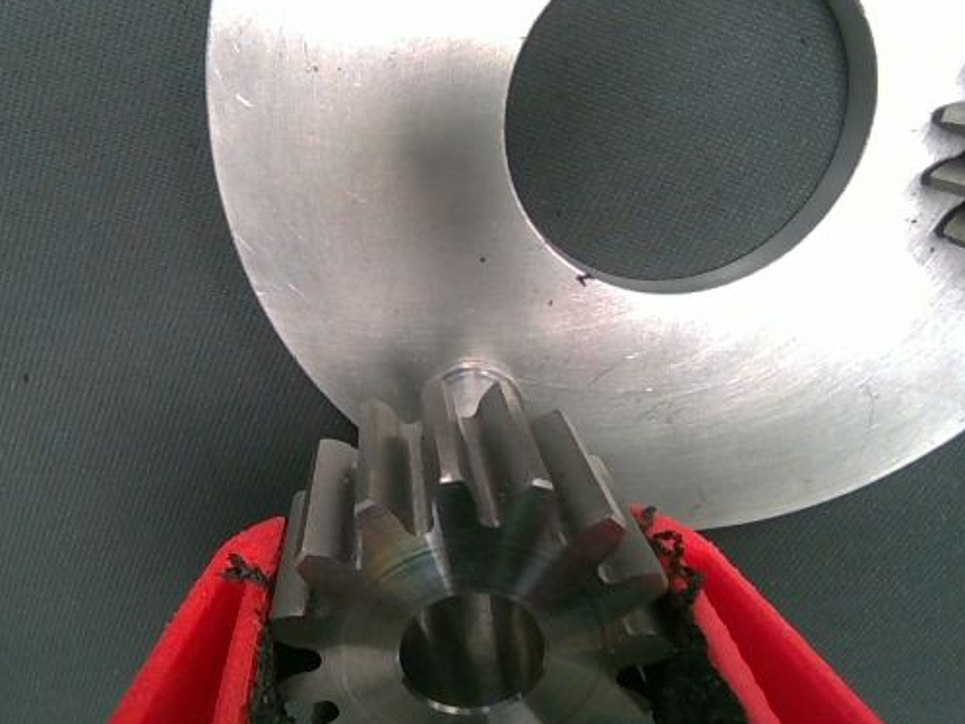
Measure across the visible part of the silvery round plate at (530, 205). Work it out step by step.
Physical size ≈ 10.6 cm
Edge pixels: (225, 205), (958, 205)
Size in pixels = 958 - 225 = 733 px
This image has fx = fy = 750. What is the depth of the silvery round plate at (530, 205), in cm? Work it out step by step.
Depth = focal length * physical size / size in pixels = 750 * 10.6 / 733 = 10.8 cm
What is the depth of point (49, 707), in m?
0.161
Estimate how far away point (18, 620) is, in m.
0.153
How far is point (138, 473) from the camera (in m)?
0.139
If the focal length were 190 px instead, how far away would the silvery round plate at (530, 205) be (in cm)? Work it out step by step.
Depth = focal length * physical size / size in pixels = 190 * 10.6 / 733 = 2.7 cm
